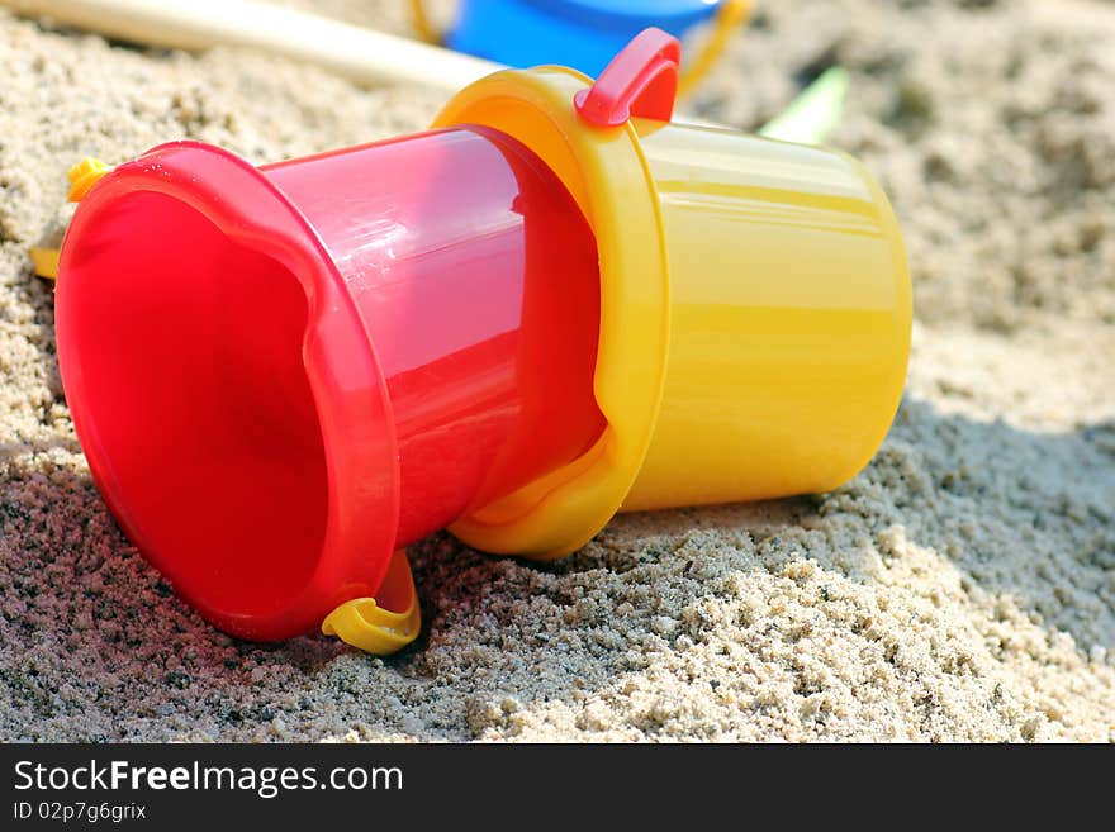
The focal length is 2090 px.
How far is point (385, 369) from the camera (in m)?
0.63
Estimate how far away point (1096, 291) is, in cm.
98.2
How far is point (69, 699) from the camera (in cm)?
63.7
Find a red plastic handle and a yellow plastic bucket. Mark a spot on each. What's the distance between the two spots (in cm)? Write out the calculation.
Red plastic handle: at (635, 82), depth ≈ 66.8 cm
Yellow plastic bucket: at (706, 304), depth ≈ 66.5 cm
Offset in the image plane ≈ 7.5 cm
Depth offset = 66.8 - 66.5 = 0.3 cm
Total distance = sqrt(offset in the image plane^2 + depth offset^2) = sqrt(7.5^2 + 0.3^2) = 7.5 cm
